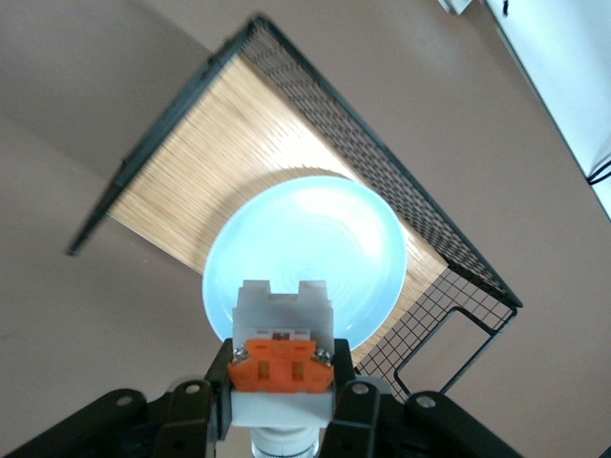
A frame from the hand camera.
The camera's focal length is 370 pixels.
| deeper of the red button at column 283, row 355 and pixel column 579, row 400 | pixel column 579, row 400 |
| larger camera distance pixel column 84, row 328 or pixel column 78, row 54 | pixel column 84, row 328 |
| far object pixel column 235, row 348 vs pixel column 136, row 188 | pixel column 136, row 188 |
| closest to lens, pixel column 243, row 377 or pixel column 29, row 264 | pixel column 243, row 377 |
